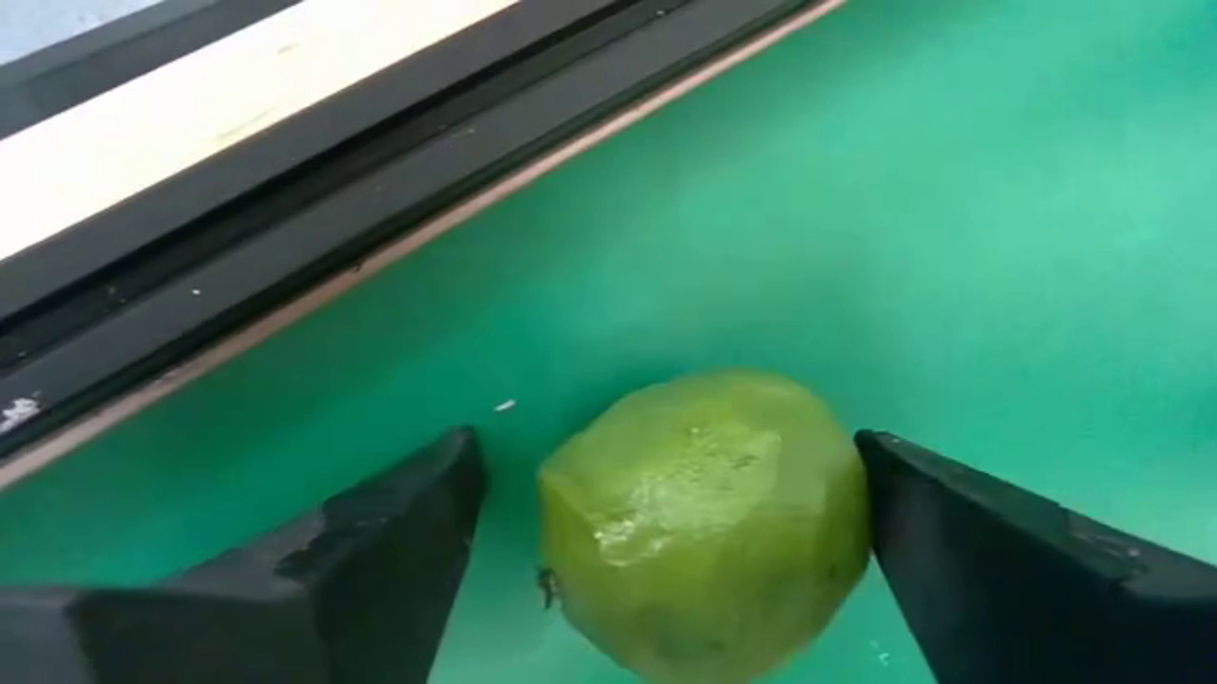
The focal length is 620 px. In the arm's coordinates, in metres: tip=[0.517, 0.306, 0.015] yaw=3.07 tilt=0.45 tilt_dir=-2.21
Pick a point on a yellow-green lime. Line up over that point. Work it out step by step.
Yellow-green lime: pixel (704, 523)
Going straight down, the gripper lands at: (670, 455)
Gap right in the picture ≈ -0.005 m (measured parallel to the ground, though from here the point appears right of the landing spot)
Gap up in the picture ≈ -0.005 m
Picture right, in the arm's axes = (cos(yaw), sin(yaw)) = (cos(3.07), sin(3.07)) = (-0.997, 0.072)
Picture up, in the arm's axes = (-sin(yaw), cos(yaw)) = (-0.072, -0.997)
Move = gap right × picture right + gap up × picture up = -0.005 × (-0.997, 0.072) + (-0.005) × (-0.072, -0.997) = (0.005, 0.005) m
Goal = tip + move = (0.517, 0.306) + (0.005, 0.005) = (0.522, 0.311) m
Distance to move = √(0.005² + 0.005²) = 0.007 m
Lined up to begin with (within 0.02 m)? 0.007 < 0.02, so yes
